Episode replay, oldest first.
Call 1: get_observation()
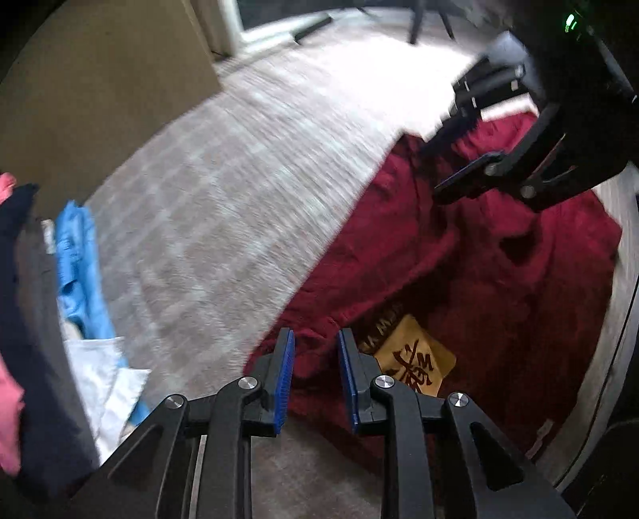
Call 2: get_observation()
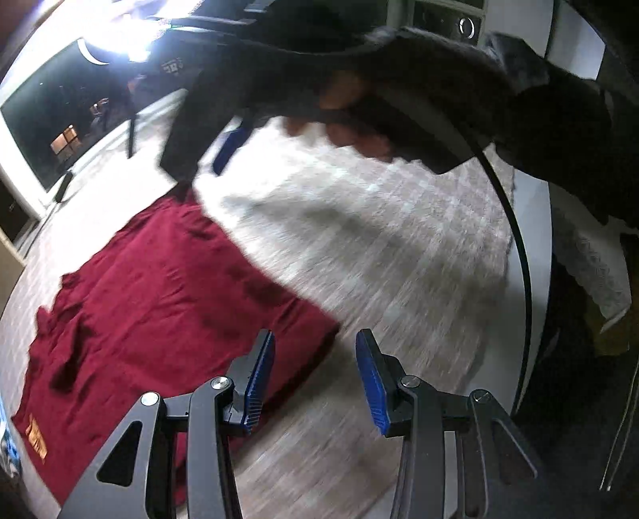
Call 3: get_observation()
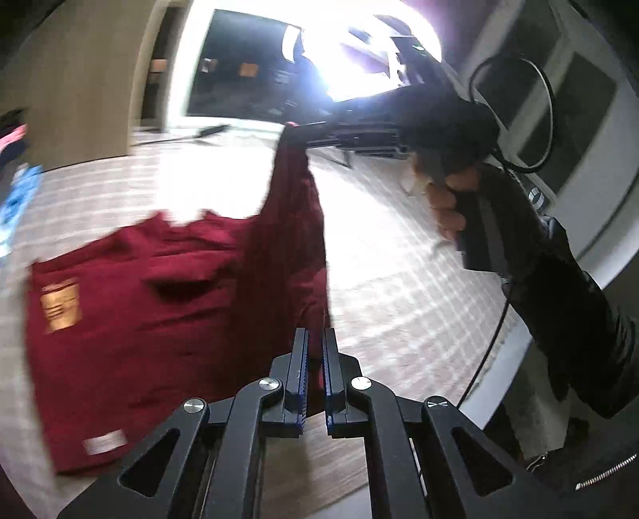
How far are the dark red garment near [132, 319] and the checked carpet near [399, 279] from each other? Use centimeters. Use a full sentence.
The vector from the dark red garment near [132, 319] to the checked carpet near [399, 279] has a length of 37.6 cm.
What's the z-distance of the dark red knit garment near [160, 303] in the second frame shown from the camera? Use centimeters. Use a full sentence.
Measured from the camera, the dark red knit garment near [160, 303] in the second frame shown is 18.8 cm away.
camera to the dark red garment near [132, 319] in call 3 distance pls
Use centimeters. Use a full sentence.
Measured from the camera, the dark red garment near [132, 319] in call 3 is 19.0 cm away.
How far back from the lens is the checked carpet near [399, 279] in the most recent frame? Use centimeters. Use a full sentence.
From the lens, the checked carpet near [399, 279] in the most recent frame is about 38.6 cm away.
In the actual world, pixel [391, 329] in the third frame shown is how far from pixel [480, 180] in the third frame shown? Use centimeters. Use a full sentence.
The 3D distance between pixel [391, 329] in the third frame shown and pixel [480, 180] in the third frame shown comes to 23.4 cm.
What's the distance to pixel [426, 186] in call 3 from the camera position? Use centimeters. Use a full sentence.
The distance between the lens and pixel [426, 186] in call 3 is 14.8 cm.
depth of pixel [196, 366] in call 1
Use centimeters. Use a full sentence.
The distance from the camera to pixel [196, 366] in call 1 is 12.6 cm.
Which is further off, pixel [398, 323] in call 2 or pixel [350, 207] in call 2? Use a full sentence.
For pixel [398, 323] in call 2 versus pixel [350, 207] in call 2, the deeper object is pixel [350, 207] in call 2.
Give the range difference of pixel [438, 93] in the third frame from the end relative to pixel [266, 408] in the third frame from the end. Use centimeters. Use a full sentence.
Pixel [438, 93] in the third frame from the end is farther from the camera than pixel [266, 408] in the third frame from the end by 12.1 cm.
